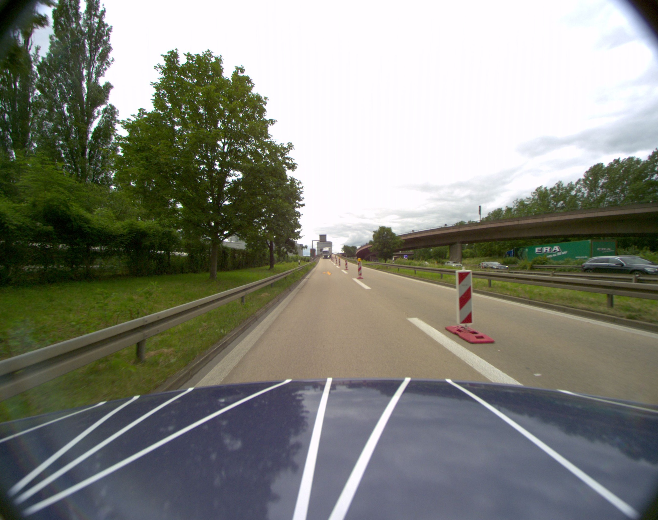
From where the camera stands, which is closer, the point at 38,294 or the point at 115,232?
the point at 38,294

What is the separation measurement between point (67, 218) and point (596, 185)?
267ft

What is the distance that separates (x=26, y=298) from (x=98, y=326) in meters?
3.69

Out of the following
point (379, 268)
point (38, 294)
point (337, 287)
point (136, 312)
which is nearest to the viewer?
point (136, 312)

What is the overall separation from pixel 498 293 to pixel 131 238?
17.2 meters

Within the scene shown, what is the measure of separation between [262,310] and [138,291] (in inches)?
215

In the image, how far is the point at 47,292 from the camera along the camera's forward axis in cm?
793

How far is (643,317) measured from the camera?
5.13 metres

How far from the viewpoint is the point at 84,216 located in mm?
9643

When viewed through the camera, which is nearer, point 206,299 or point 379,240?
point 206,299

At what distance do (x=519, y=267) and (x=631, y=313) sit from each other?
2921 cm

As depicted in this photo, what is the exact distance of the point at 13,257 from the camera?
7797 millimetres

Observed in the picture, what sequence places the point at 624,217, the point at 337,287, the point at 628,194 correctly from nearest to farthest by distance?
the point at 337,287
the point at 624,217
the point at 628,194

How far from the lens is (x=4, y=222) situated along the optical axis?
7.05 meters

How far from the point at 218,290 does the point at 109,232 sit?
5.80 m

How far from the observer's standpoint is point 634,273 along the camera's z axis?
46.8 ft

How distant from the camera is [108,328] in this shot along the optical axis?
17.1ft

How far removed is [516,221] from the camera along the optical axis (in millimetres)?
39206

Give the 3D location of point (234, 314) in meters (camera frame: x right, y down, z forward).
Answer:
(-2.66, 1.45, 6.42)

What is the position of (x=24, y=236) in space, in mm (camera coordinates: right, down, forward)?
(-10394, -900, 7851)

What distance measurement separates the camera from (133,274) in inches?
490

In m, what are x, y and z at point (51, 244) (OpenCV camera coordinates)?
(-10.33, -0.66, 8.56)

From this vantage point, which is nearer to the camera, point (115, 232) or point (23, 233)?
point (23, 233)
